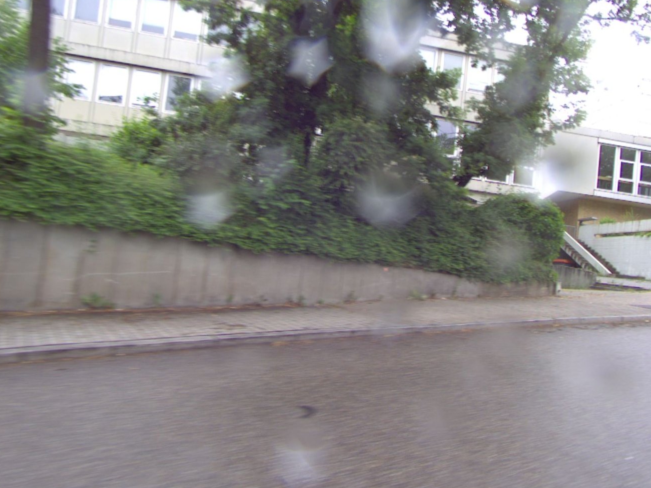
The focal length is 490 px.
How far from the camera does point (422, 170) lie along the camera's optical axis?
10.9 metres

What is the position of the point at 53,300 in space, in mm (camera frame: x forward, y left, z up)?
(7123, 4018, -808)

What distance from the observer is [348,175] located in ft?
34.2

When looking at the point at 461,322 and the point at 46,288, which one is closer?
the point at 46,288

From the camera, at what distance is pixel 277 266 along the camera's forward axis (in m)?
9.27

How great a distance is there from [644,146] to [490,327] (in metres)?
32.2

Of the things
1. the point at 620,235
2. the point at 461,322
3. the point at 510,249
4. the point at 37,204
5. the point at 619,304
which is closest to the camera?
the point at 37,204

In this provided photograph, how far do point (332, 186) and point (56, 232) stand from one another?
5564 millimetres

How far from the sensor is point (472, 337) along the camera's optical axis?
24.7 ft

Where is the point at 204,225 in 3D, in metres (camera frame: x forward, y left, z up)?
(8.32, 2.07, 0.30)

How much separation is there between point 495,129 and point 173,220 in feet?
31.4

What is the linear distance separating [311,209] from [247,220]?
139cm

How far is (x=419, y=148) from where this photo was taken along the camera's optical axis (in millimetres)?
10870

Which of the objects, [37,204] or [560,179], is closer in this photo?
[37,204]

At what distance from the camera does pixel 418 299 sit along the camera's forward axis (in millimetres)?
10792

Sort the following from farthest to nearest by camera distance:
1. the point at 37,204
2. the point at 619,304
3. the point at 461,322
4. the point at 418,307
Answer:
the point at 619,304 → the point at 418,307 → the point at 461,322 → the point at 37,204

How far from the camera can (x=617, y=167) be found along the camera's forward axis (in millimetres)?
39020

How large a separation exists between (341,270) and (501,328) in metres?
3.25

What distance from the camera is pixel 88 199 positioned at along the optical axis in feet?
24.5

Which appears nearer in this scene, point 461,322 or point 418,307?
point 461,322

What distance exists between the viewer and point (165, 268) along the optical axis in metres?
8.00

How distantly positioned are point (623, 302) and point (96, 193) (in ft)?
39.6

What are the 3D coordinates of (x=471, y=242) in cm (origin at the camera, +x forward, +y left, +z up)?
(1284, -375, 5)
